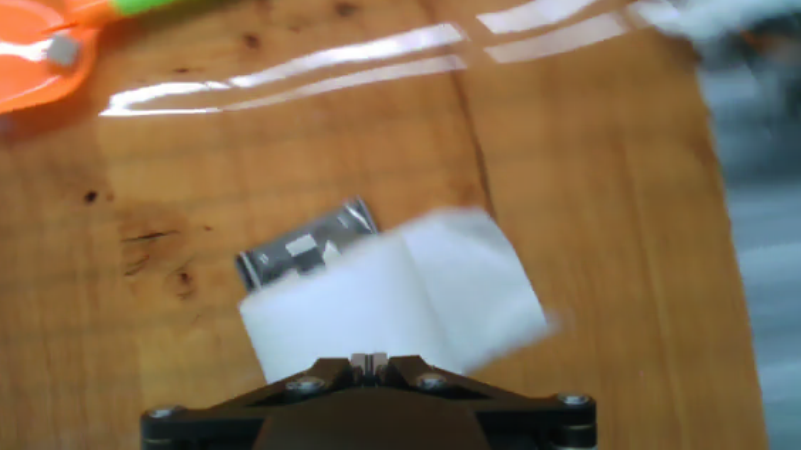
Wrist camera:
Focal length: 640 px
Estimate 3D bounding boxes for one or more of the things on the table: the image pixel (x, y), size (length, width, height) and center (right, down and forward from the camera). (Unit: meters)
1. white paper: [448, 288], [0.174, 0.113, 0.118], [0.007, 0.059, 0.412] m

